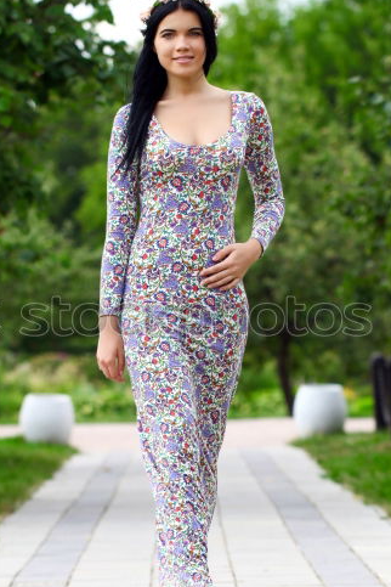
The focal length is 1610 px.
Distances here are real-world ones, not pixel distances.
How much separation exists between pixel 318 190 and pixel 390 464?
60.9 feet

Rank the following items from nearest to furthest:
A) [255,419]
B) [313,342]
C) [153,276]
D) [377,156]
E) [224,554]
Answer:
1. [153,276]
2. [224,554]
3. [255,419]
4. [313,342]
5. [377,156]

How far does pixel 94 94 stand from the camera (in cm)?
1231

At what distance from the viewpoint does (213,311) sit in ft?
18.5

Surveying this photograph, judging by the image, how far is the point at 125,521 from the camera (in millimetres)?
10951

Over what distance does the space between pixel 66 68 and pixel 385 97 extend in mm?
3350

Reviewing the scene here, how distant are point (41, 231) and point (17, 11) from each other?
79.4 ft

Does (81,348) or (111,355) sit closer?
(111,355)

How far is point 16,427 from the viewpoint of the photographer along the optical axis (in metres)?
27.6

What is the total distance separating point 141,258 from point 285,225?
1070 inches

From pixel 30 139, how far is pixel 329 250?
18821 millimetres

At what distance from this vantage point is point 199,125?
18.9 ft

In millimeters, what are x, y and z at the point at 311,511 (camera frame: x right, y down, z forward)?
(816, 1529, 11297)

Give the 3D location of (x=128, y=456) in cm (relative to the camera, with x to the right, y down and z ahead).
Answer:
(-78, 189, 1861)

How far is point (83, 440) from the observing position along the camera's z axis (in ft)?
73.2

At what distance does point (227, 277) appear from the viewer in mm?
5583

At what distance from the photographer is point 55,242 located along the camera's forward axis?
3619 centimetres

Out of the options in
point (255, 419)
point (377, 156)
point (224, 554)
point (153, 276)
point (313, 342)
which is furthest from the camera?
point (377, 156)

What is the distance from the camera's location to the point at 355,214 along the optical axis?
52.6 ft

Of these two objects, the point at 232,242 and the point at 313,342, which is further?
the point at 313,342

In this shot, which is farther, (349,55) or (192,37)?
(349,55)

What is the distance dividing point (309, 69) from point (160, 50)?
160 feet

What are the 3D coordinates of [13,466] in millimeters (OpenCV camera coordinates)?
(-1827, 1735, 16112)
